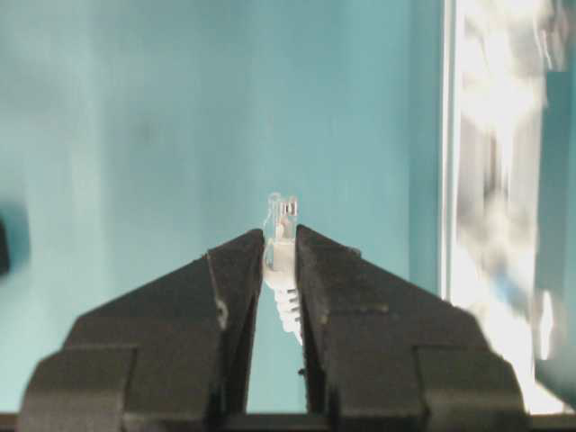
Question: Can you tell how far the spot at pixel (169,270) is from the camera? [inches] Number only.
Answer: 10

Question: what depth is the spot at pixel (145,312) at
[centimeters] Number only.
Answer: 9

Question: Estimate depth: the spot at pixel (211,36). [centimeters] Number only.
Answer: 23

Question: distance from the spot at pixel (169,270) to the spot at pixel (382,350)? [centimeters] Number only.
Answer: 18

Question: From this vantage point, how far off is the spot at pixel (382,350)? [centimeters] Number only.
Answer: 8

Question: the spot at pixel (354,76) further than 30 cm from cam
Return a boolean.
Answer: false

